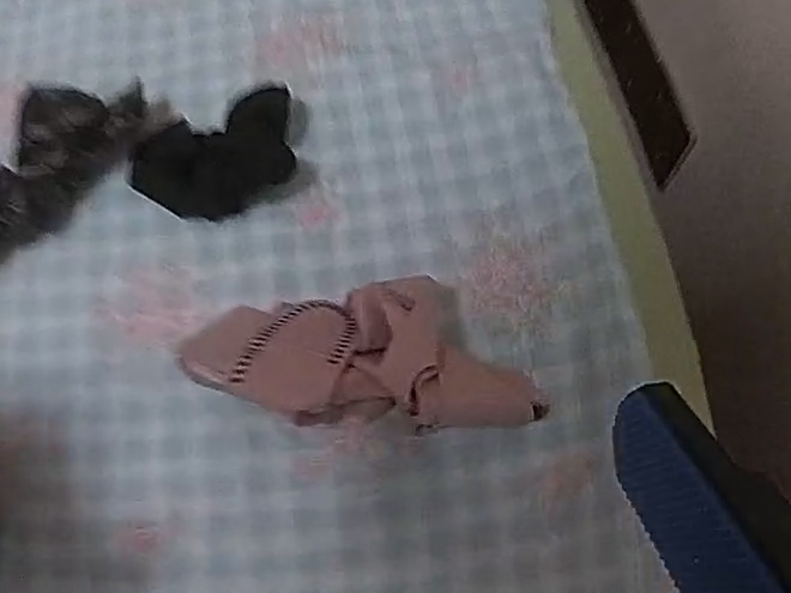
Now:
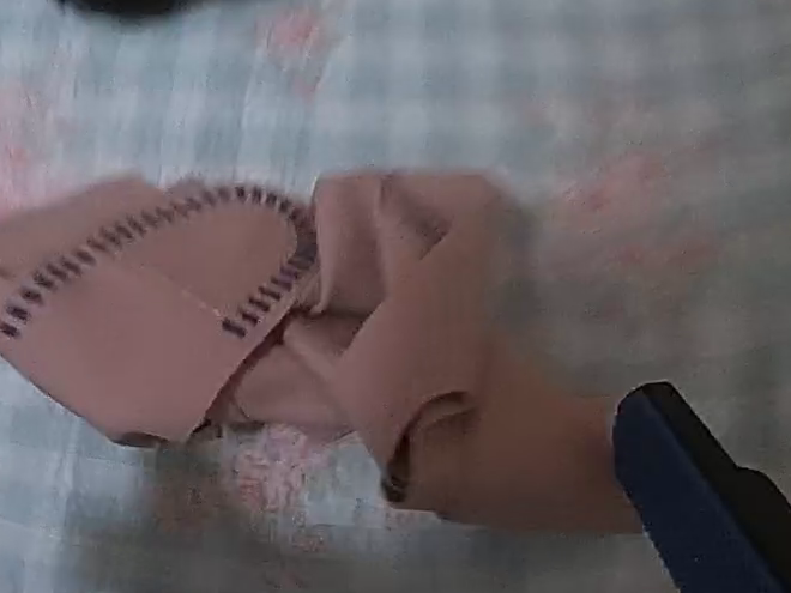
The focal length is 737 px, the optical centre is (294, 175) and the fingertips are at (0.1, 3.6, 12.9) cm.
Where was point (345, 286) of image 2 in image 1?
[373, 337]
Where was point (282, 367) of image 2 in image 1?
[355, 375]
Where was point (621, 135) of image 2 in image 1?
[494, 241]
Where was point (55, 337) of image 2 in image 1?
[259, 379]
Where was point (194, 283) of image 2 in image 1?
[309, 346]
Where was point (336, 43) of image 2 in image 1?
[337, 218]
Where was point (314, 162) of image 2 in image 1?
[339, 284]
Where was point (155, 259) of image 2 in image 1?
[288, 338]
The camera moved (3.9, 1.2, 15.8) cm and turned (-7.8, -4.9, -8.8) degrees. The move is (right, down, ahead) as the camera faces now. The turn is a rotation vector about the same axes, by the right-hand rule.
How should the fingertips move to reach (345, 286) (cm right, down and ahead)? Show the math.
In image 1: (373, 337)
Lens distortion: small
With the camera's turn undone = (373, 337) rotated by (7.8, 4.9, 8.8) degrees = (417, 251)
Parallax in x = 417 - 345 = 72 px
Pixels from centre = 417 - 294 = 123 px
Depth = (focal length * move right - pixels from centre * move ahead) / parallax = (737 * 3.9 - 123 * 15.8) / 72 = (2874.3 - 1943.4) / 72 = 930.9 / 72 = 12.9 cm
Right of the camera = (x - centre x) * depth / focal length = (345 - 294) * 12.9 / 737 = 0.9 cm
Down from the camera = (y - centre y) * depth / focal length = (286 - 175) * 12.9 / 737 = 1.9 cm
From the fingertips = (right, down, depth) - fingertips = (0.9, 1.9, 12.9) - (0.1, 3.6, 12.9) = (0.8, -1.7, 0.0) cm
Would the fingertips close on that exact spot? maybe
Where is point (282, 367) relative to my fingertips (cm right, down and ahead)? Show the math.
In image 1: (355, 375)
Lens distortion: small
With the camera's turn undone = (355, 375) rotated by (7.8, 4.9, 8.8) degrees = (393, 284)
Parallax in x = 393 - 282 = 111 px
Pixels from centre = 393 - 294 = 99 px
Depth = (focal length * move right - pixels from centre * move ahead) / parallax = (737 * 3.9 - 99 * 15.8) / 111 = (2874.3 - 1564.2) / 111 = 1310.1 / 111 = 11.8 cm
Right of the camera = (x - centre x) * depth / focal length = (282 - 294) * 11.8 / 737 = -0.2 cm
Down from the camera = (y - centre y) * depth / focal length = (367 - 175) * 11.8 / 737 = 3.1 cm
From the fingertips = (right, down, depth) - fingertips = (-0.2, 3.1, 11.8) - (0.1, 3.6, 12.9) = (-0.3, -0.5, -1.1) cm
Would the fingertips close on that exact spot? yes
